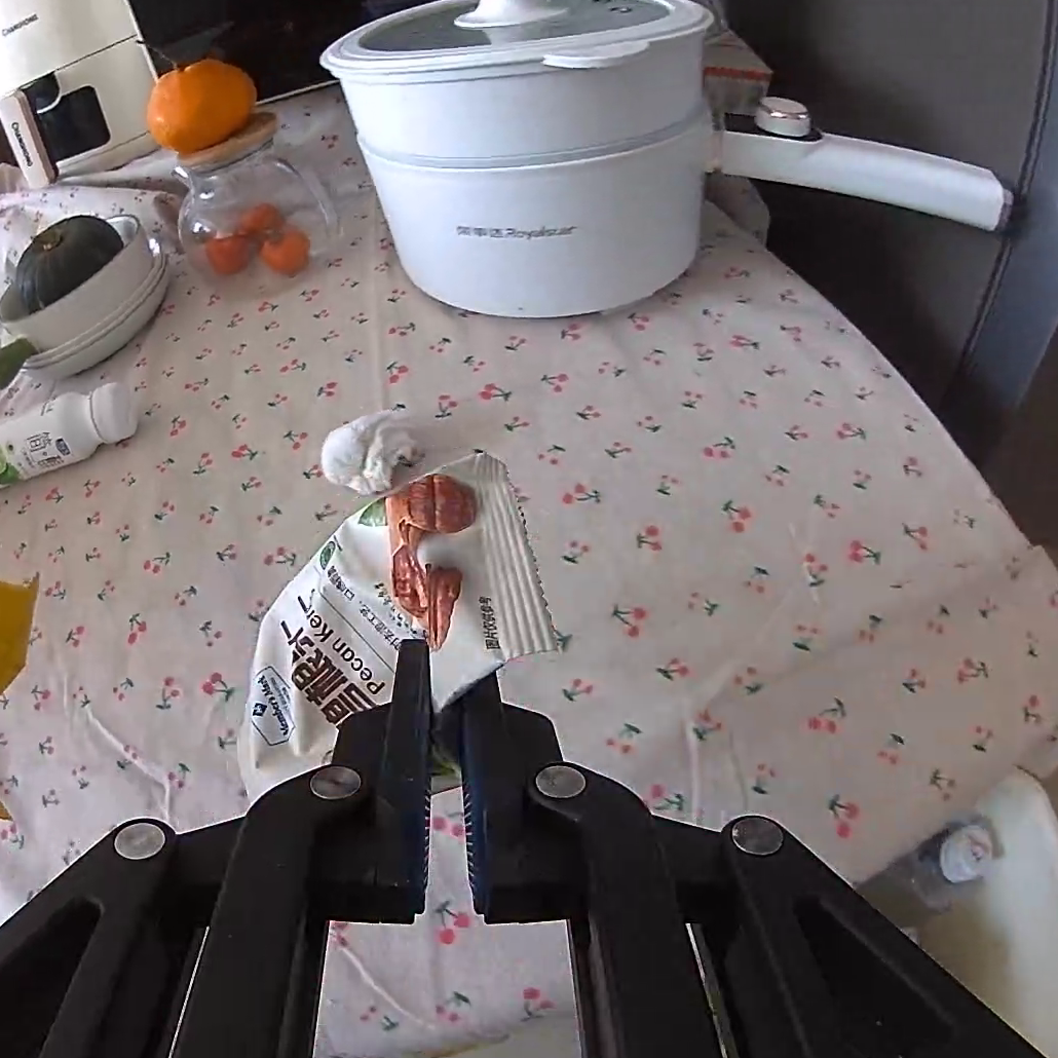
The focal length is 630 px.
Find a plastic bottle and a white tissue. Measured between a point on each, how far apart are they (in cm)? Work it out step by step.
Plastic bottle: at (68, 430), depth ≈ 36.3 cm
White tissue: at (365, 449), depth ≈ 31.3 cm
Offset in the image plane ≈ 21.0 cm
Depth offset = 36.3 − 31.3 = 5.0 cm
Straight-line distance = √(offset in the image plane² + depth offset²) = √(21.0² + 5.0²) = 21.6 cm
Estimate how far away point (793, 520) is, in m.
0.26
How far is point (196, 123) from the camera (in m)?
0.36
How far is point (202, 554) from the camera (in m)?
0.32
